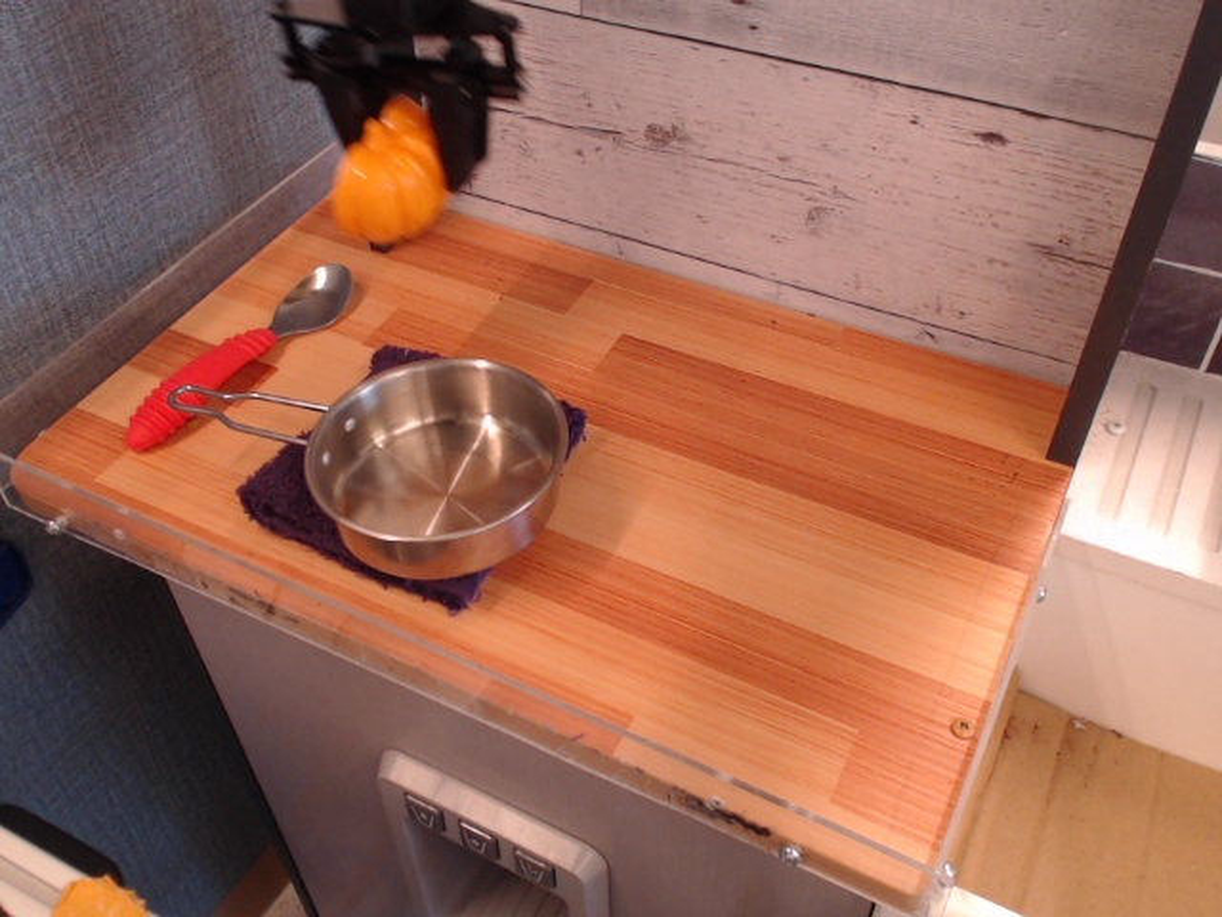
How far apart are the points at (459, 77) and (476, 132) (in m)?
0.040
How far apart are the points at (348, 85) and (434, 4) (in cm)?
4.6
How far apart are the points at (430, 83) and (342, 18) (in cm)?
4.3
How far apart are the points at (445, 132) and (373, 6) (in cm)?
5.1
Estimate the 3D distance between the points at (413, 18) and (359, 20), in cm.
2.1
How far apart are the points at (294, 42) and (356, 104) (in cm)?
3.3
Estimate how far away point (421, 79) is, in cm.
44.5
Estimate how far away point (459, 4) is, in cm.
43.9
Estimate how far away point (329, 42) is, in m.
0.450
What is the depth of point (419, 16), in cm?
42.8
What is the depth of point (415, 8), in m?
0.424
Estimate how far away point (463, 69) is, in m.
0.431
